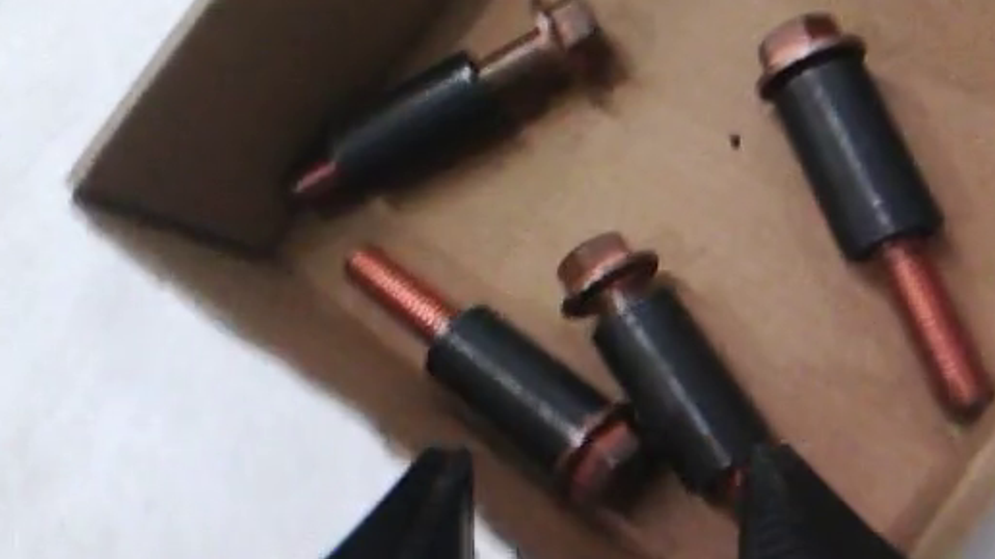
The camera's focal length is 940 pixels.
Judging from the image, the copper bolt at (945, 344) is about 1.2in long.
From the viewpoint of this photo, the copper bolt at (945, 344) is 6.0in away.
